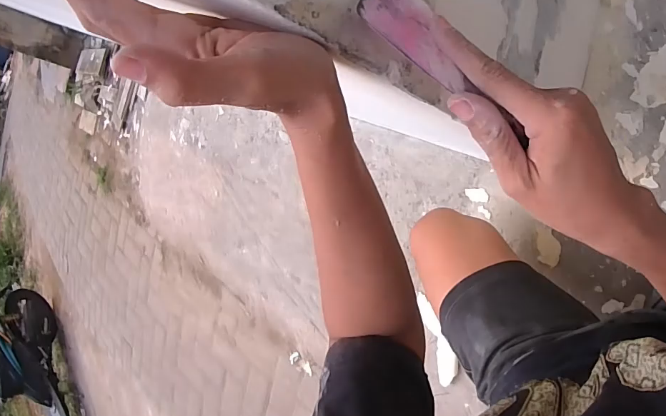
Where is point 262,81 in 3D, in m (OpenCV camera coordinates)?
(-0.029, -0.048, 0.166)

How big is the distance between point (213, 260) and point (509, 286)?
110.9 centimetres

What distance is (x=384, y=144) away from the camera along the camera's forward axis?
1008 mm

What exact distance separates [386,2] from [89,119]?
8.963 ft

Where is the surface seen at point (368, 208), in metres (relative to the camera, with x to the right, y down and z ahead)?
(0.022, 0.000, 0.271)

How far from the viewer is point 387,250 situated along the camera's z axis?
29.9 centimetres

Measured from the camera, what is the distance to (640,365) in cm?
24.4

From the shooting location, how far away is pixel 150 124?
1.793 m

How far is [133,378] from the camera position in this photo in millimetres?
1901

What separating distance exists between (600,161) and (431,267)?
45.8cm

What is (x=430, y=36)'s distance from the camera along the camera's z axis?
0.696ft

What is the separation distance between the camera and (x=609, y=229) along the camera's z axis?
0.208 m

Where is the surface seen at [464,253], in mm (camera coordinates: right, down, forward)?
(182, 65, 595)

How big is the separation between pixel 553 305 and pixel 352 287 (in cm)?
36.5

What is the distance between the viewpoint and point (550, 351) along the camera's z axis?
45.4cm

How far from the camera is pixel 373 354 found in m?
0.307
